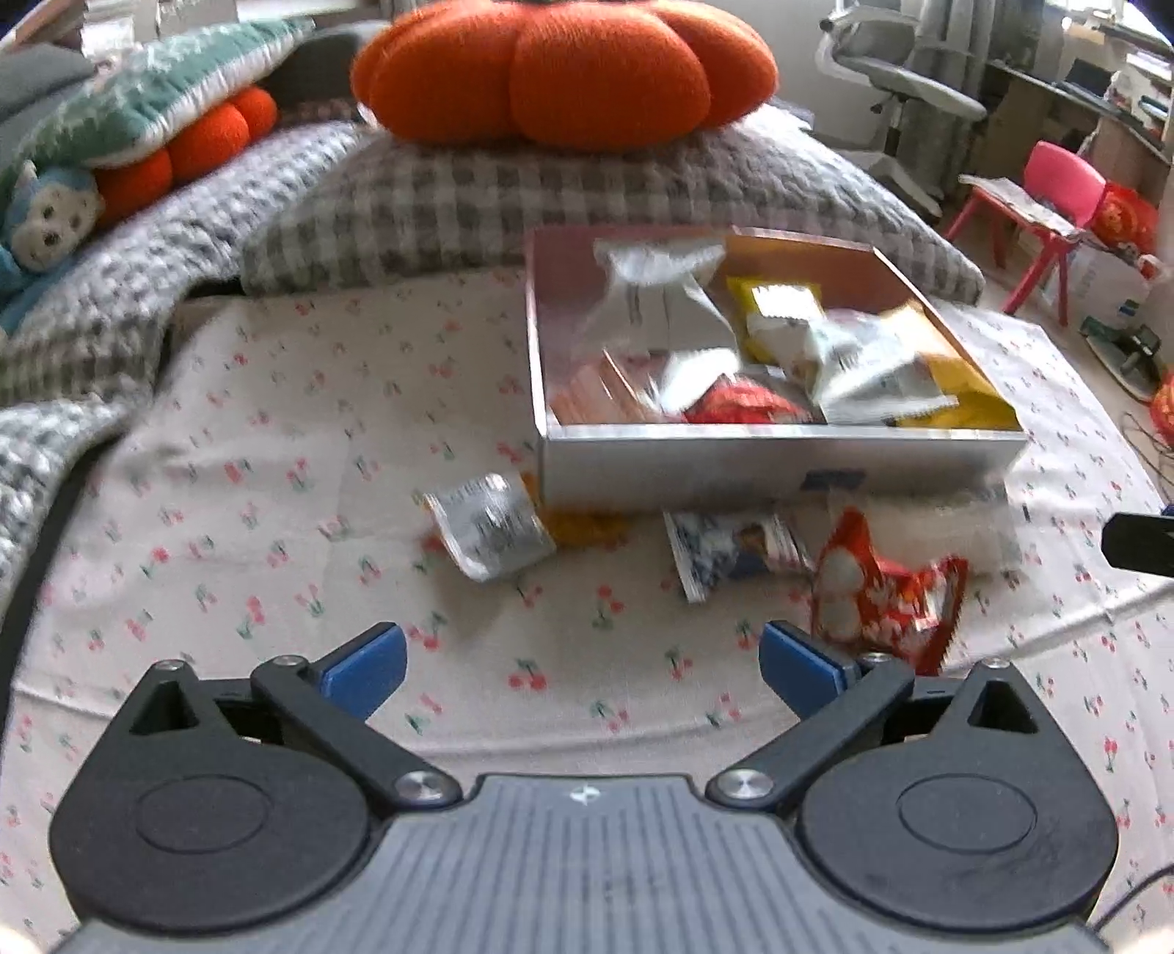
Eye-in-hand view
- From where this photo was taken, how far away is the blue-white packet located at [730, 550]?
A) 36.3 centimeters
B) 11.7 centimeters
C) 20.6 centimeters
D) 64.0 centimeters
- C
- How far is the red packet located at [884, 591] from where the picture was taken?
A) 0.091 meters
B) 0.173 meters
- B
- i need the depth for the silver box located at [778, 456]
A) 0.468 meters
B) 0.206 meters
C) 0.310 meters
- B
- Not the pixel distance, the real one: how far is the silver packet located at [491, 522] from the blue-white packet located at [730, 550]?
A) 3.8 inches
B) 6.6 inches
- A
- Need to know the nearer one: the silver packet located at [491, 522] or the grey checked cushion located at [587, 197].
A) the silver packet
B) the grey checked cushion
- A
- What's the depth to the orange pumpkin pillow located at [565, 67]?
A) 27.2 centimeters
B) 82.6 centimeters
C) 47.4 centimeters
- A
